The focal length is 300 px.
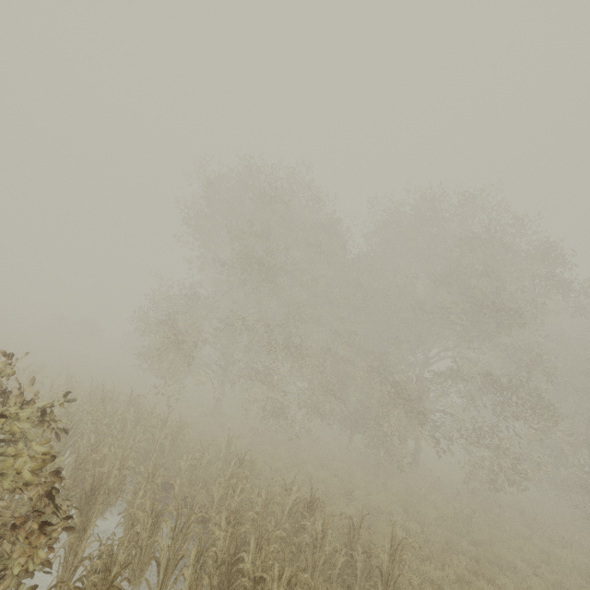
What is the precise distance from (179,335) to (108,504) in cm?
845

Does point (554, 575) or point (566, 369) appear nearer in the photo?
point (554, 575)

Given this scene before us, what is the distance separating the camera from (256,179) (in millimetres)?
18625

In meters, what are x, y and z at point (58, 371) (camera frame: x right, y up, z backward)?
(-16.14, -5.19, -20.14)

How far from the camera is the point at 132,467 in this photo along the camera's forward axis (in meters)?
7.77

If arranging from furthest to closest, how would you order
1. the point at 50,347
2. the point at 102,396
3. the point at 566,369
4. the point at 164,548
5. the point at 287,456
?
the point at 50,347 → the point at 566,369 → the point at 287,456 → the point at 102,396 → the point at 164,548

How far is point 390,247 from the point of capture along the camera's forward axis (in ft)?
65.0

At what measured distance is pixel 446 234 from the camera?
20.1 metres

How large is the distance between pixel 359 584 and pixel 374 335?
15.6 meters

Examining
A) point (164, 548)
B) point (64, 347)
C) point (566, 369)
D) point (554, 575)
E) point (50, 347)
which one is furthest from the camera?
point (64, 347)

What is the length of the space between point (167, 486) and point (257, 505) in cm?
350

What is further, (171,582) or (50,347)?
(50,347)

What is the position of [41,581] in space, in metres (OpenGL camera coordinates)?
(-4.80, -5.43, -5.60)

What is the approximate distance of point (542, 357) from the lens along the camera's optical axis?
44.7 ft

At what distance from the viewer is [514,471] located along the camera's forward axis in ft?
48.7

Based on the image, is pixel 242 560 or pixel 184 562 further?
pixel 184 562

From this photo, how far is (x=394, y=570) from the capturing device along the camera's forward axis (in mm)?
6355

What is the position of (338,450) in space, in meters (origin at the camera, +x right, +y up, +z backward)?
(2.71, -9.62, -18.27)

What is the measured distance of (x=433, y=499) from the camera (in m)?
14.0
